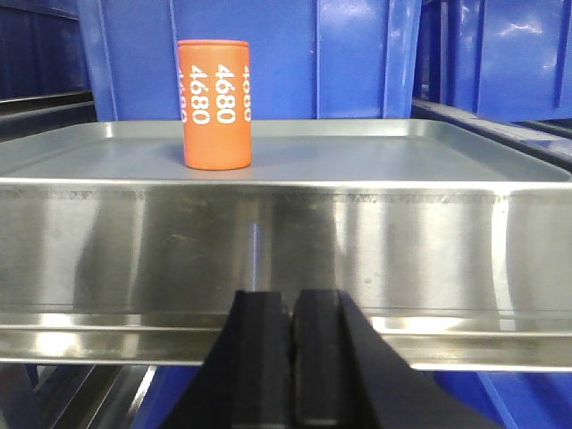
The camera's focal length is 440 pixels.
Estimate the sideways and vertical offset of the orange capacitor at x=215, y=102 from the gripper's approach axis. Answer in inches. It's 1.7 inches to the left and 1.1 inches up in the gripper's frame.
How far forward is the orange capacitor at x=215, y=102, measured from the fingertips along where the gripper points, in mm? 179 millimetres from the fingertips.
